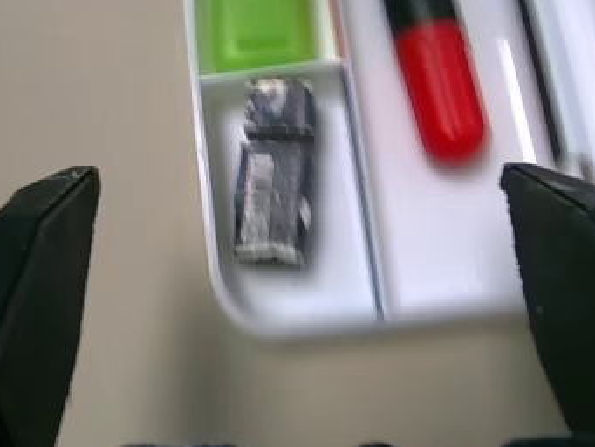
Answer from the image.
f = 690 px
Query: Give the depth of the point at (339, 55) relative to the camera.
Result: ~17.2 centimeters
Query: Okay, the point at (192, 42) versus the point at (594, 247): which one's closer to the camera?
Result: The point at (594, 247)
Query: At what distance from the camera does the point at (437, 159) appear?
Result: ~16.5 centimeters
Query: How much further away from here is the point at (327, 60) than the point at (39, 213)?
Result: ~7.2 centimeters
Query: What's the z-distance of the small dark block located at (274, 191) from the camera?
Result: ~15.7 centimeters
Query: Quick one: depth of the point at (501, 88)?
Result: ~17.0 centimeters
